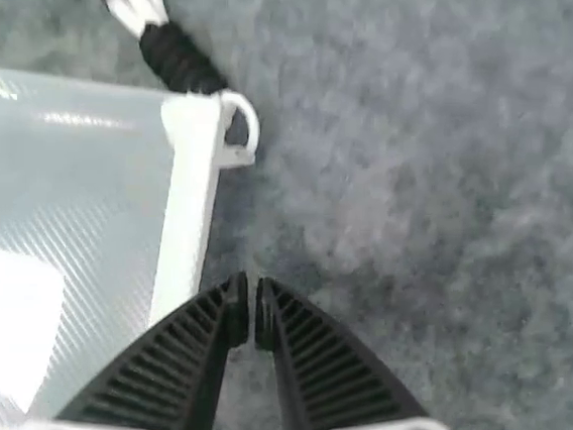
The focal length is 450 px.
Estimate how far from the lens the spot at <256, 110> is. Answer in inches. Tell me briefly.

Roughly 6.8 inches from the viewpoint.

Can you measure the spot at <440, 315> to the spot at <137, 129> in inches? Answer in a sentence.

I'd say 4.7 inches.

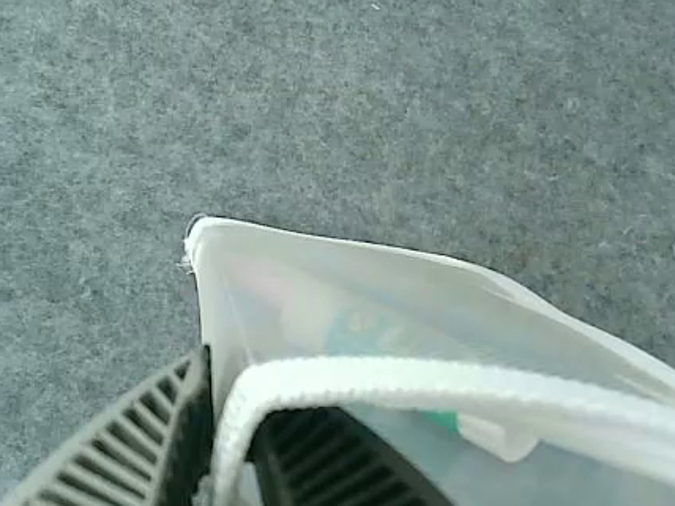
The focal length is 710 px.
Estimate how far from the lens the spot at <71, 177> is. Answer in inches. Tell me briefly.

Roughly 11.2 inches from the viewpoint.

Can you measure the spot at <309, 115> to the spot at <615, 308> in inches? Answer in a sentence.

I'd say 6.2 inches.

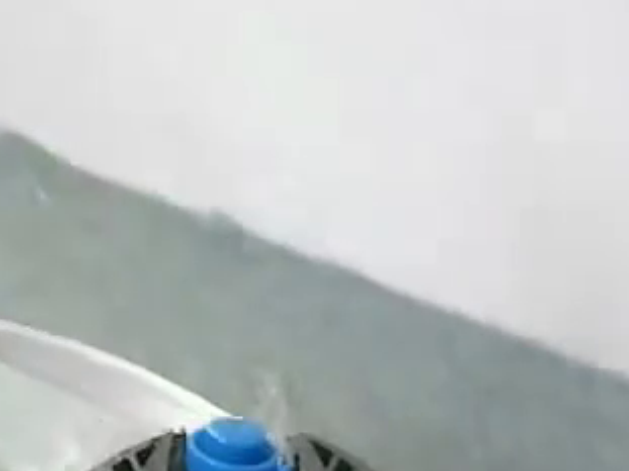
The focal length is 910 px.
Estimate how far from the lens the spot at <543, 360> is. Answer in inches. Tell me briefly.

Roughly 22.0 inches from the viewpoint.

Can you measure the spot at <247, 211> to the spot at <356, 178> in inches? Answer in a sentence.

I'd say 4.1 inches.

